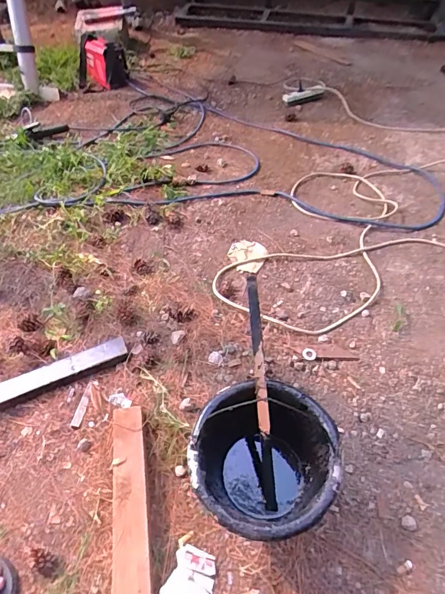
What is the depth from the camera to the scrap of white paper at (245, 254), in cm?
122.4
